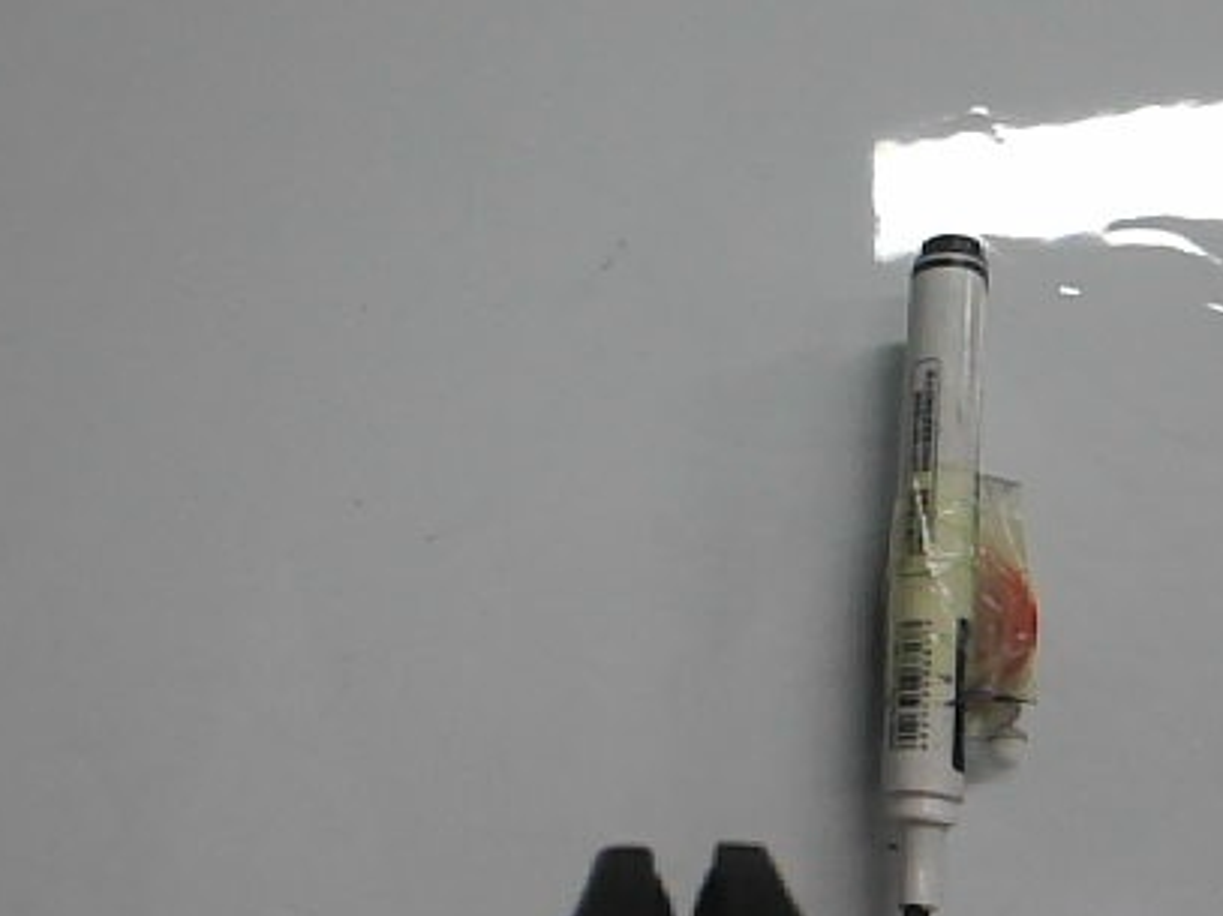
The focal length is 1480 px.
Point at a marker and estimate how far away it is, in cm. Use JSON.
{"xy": [936, 494], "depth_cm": 27.0}
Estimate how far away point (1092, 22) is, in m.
0.329
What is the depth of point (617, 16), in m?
0.338
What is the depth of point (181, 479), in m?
0.309
